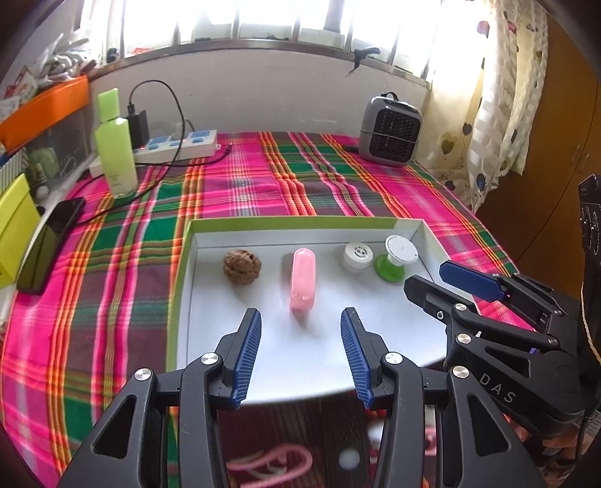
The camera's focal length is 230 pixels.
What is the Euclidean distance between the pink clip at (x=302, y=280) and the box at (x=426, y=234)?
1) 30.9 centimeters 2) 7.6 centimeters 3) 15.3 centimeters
3

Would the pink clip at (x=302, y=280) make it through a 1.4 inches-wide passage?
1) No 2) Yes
2

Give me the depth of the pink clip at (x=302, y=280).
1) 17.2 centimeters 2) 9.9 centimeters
1

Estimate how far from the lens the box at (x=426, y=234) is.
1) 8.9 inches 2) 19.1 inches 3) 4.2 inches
1

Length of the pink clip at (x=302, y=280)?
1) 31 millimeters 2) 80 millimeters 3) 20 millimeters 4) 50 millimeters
4

